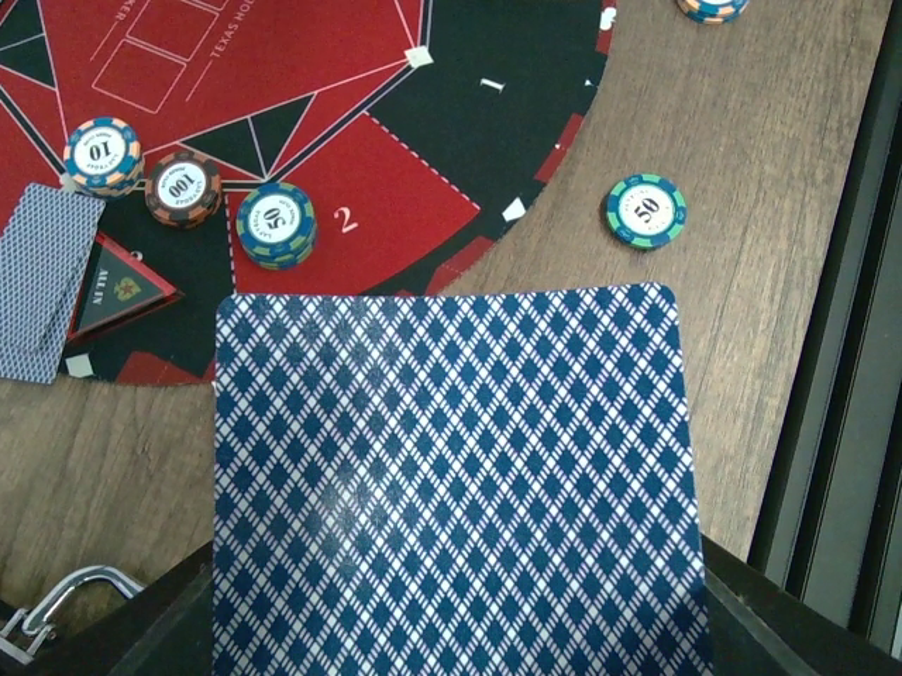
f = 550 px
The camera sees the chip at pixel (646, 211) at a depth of 27.9 centimetres.
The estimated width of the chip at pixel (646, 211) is 4.0 centimetres.
